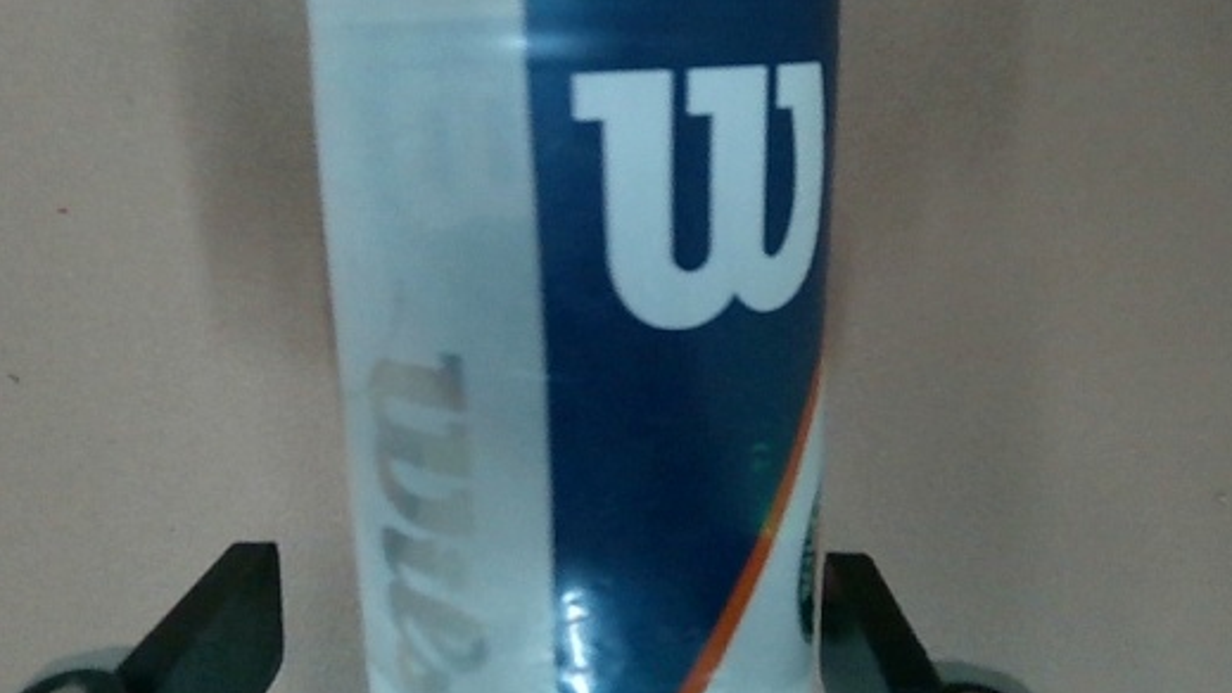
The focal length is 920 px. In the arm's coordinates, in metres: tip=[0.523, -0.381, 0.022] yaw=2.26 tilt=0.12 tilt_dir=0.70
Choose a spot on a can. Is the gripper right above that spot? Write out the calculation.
Can: at (573, 77)
Where the gripper would land: (552, 602)
Gap right in the image ≈ 0.008 m
Gap up in the image ≈ 0.093 m
Image right, in the arm's axes = (cos(yaw), sin(yaw)) = (cos(2.26), sin(2.26)) = (-0.636, 0.772)
Image up, in the arm's axes = (-sin(yaw), cos(yaw)) = (-0.772, -0.636)
Move = gap right * image right + gap up * image up = 0.008 * (-0.636, 0.772) + 0.093 * (-0.772, -0.636) = (-0.077, -0.053) m
New position = tip + move = (0.523, -0.381) + (-0.077, -0.053) = (0.446, -0.434) m
Distance to move = sqrt((-0.077)^2 + (-0.053)^2) = 0.093 m
Lined up (within 0.02 m)? 0.093 >= 0.02, so no
